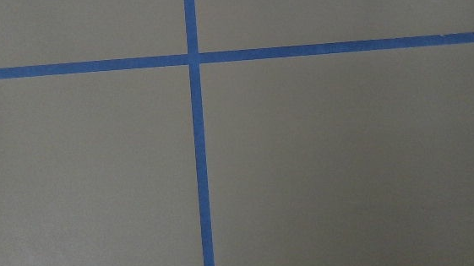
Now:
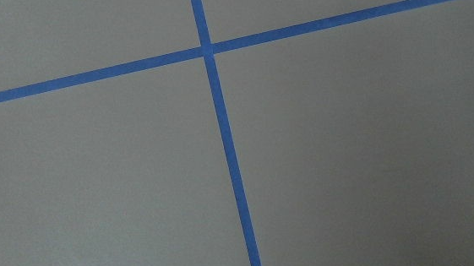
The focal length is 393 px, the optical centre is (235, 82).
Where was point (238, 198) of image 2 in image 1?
[203, 214]
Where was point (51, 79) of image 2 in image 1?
[31, 65]
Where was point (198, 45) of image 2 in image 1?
[185, 52]
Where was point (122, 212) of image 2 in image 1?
[82, 210]
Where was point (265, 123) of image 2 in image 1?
[242, 142]
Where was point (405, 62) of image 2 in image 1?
[393, 100]
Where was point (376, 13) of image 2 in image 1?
[371, 47]
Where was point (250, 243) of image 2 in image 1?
[208, 261]
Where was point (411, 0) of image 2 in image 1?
[408, 38]
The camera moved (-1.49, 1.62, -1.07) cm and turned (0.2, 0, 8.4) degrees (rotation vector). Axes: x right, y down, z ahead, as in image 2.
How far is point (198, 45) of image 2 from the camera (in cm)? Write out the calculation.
In image 1: (185, 52)
Lens distortion: small
Without the rotation = (185, 52) rotated by (-0.2, 0, -8.4) degrees = (181, 61)
Shift in x = 181 - 198 = -17 px
Pixels from centre = 181 - 235 = -54 px
Depth = (focal length * move right - pixels from centre * move ahead) / shift = (393 * (-1.49) - (-54) * (-1.07)) / (-17) = (-585.57 - 57.78) / (-17) = -643.35 / (-17) = 37.8 cm
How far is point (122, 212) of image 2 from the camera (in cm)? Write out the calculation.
In image 1: (82, 210)
Lens distortion: small
Without the rotation = (82, 210) rotated by (-0.2, 0, -8.4) degrees = (102, 233)
Shift in y = 233 - 212 = 21 px
Pixels from centre = 233 - 82 = 151 px
Depth = (focal length * move down - pixels from centre * move ahead) / shift = (393 * 1.62 - 151 * (-1.07)) / 21 = (636.66 - (-161.57)) / 21 = 798.23 / 21 = 38.0 cm
